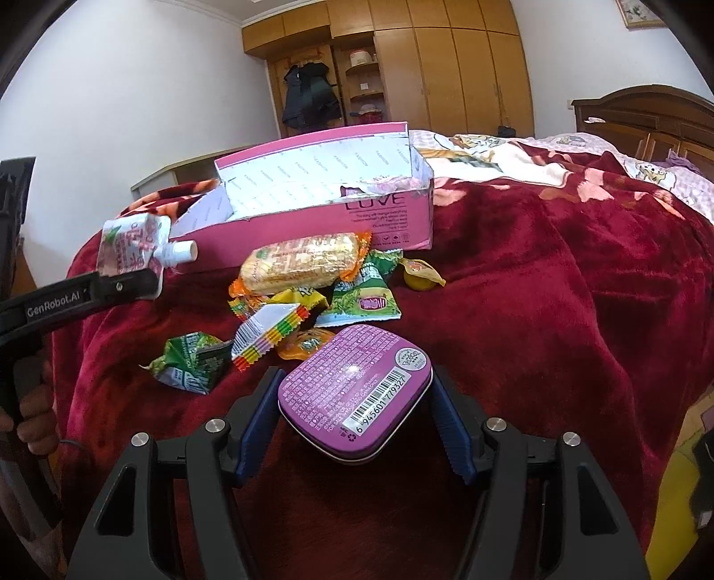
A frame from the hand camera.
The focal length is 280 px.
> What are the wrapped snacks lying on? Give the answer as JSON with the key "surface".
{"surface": "dark red plush blanket"}
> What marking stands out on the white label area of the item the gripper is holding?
It has a black-and-white barcode with a row of digits beneath it.
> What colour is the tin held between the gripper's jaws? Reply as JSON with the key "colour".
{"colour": "purple"}
> The purple tin seen at (353, 393) vs the pink box seen at (313, 223): is the first one farther from the camera?
nope
> Estimate the real-world distance between the long orange-wrapped cracker pack seen at (304, 268) and the rainbow-edged sachet seen at (268, 335). Measure in millimeters.
53 millimeters
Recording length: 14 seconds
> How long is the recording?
14 seconds
